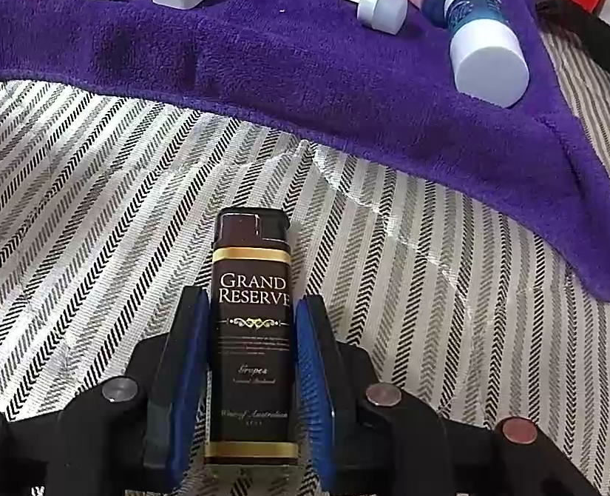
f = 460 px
[INFO] depth at the spot at (589, 124): 223 millimeters
[INFO] more distant: the spot at (83, 475) or the spot at (311, 189): the spot at (311, 189)
[INFO] the spot at (92, 397) observed depth: 75 millimeters
[INFO] depth of the spot at (186, 329): 100 millimeters
[INFO] camera-nearest of the spot at (283, 155) and the spot at (293, 352): the spot at (293, 352)
